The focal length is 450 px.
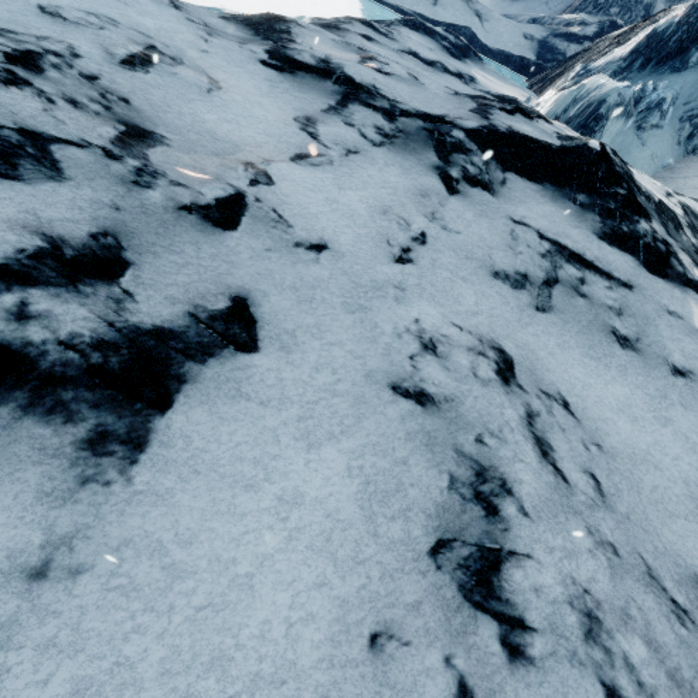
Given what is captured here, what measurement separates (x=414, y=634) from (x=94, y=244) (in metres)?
3.29

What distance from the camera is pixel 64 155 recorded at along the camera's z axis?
3.61 meters

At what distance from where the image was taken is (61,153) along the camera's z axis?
360 centimetres

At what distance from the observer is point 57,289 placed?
284 cm

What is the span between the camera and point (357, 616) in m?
2.45

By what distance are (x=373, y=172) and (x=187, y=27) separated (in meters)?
4.97

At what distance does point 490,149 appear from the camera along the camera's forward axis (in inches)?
330

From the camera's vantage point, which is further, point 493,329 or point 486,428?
point 493,329

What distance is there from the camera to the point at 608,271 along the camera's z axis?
7265 mm

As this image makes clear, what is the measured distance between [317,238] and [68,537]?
3.52m

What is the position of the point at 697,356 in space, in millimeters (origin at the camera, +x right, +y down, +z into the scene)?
(4818, 106, 6529)

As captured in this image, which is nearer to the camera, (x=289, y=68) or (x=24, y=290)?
(x=24, y=290)

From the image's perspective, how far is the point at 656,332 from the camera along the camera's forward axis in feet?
21.7

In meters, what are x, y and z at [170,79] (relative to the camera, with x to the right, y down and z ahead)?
(-2.46, -3.68, 6.16)

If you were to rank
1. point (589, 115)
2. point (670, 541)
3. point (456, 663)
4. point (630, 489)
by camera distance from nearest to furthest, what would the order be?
point (456, 663), point (670, 541), point (630, 489), point (589, 115)

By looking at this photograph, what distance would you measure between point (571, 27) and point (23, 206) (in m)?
46.0

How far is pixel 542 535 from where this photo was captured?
3.14 meters

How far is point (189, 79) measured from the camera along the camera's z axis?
644 cm

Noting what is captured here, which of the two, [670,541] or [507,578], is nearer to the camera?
[507,578]

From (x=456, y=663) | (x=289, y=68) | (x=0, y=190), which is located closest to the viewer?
(x=456, y=663)

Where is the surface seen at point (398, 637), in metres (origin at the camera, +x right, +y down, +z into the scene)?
(0.26, 1.55, 2.42)

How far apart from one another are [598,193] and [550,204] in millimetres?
1378

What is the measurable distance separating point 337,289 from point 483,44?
3289cm
